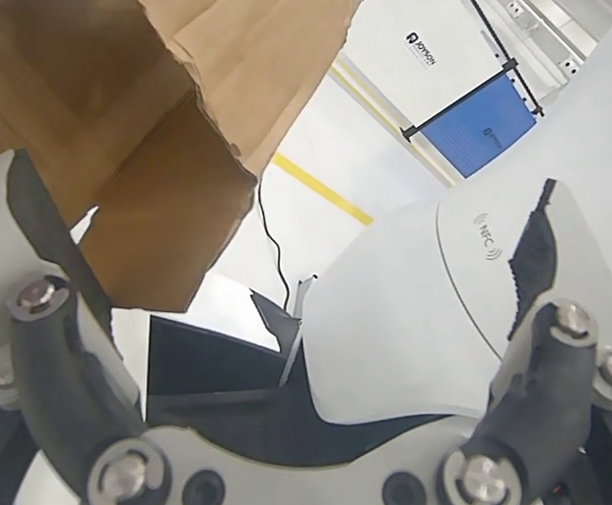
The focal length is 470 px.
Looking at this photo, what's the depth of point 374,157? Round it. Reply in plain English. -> 307 cm or so.
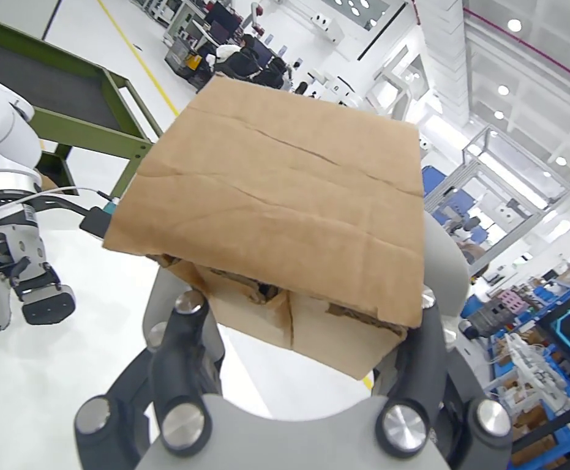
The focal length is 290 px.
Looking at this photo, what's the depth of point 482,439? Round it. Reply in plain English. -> 6 cm or so.
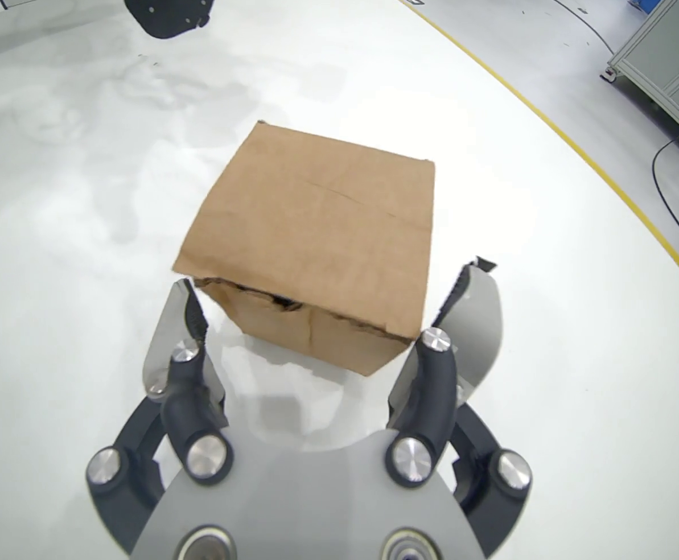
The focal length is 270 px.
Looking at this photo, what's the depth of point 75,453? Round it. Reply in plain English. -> 13 cm or so.
